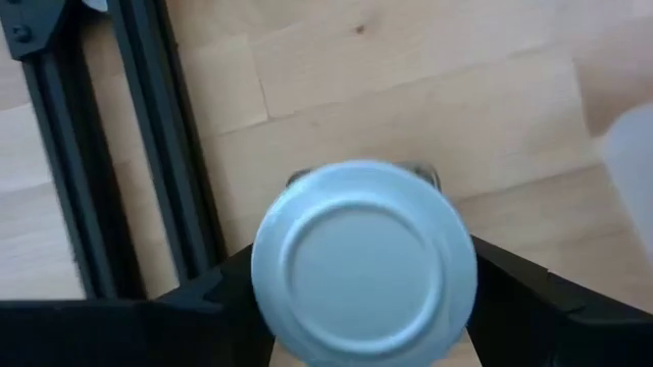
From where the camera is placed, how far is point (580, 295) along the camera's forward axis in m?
0.063

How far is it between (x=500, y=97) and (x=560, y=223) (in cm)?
6.8

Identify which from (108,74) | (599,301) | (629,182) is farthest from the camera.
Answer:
(108,74)

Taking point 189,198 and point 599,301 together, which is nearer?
point 599,301

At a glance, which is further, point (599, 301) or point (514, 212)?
point (514, 212)

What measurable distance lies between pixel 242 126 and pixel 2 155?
15.5 centimetres

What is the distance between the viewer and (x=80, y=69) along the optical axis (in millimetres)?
183

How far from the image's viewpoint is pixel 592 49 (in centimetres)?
15.2

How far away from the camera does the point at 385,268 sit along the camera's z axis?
2.54 inches

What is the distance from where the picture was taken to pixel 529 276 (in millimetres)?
70

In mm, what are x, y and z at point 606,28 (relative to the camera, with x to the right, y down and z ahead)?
(128, -73, 151)

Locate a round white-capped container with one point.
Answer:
(363, 275)

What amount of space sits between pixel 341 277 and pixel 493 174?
127 millimetres

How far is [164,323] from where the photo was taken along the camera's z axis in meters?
0.041

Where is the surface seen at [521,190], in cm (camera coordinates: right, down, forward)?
(9.4, 0.1, 16.0)

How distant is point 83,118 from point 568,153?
25.2cm

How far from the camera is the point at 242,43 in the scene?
177 millimetres

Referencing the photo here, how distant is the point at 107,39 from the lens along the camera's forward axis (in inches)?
7.19
